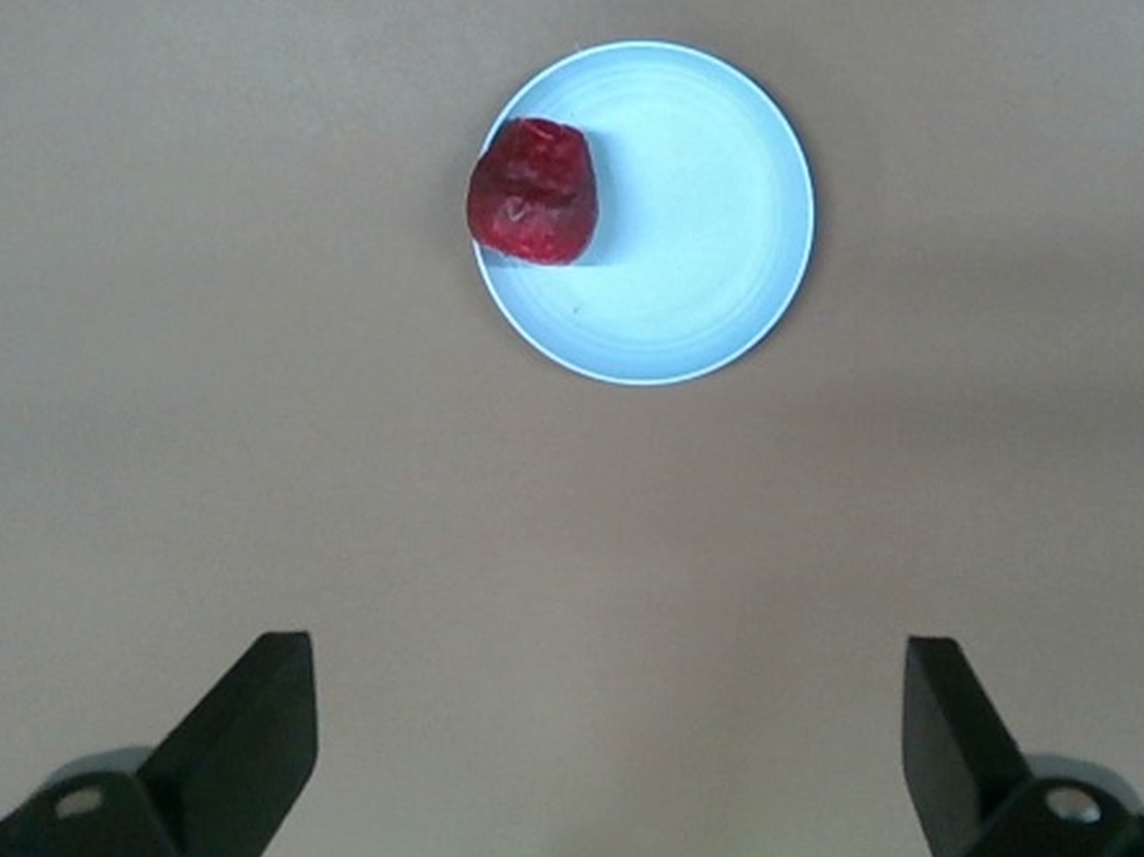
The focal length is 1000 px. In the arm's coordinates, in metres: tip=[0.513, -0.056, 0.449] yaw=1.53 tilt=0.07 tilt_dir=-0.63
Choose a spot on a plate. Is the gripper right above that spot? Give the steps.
Plate: at (690, 269)
Spot straight below the gripper: (683, 315)
Error right in the picture ~ 0.005 m
Error up in the picture ~ 0.027 m
Picture right, in the arm's axes = (cos(yaw), sin(yaw)) = (cos(1.53), sin(1.53)) = (0.041, 0.999)
Picture up, in the arm's axes = (-sin(yaw), cos(yaw)) = (-0.999, 0.041)
Move = error right * picture right + error up * picture up = 0.005 * (0.041, 0.999) + 0.027 * (-0.999, 0.041) = (-0.027, 0.006) m
Target = tip + move = (0.513, -0.056) + (-0.027, 0.006) = (0.486, -0.050) m
Distance to move = sqrt((-0.027)**2 + 0.006**2) = 0.028 m
Lined up (within 0.02 m)? 0.028 >= 0.02, so no
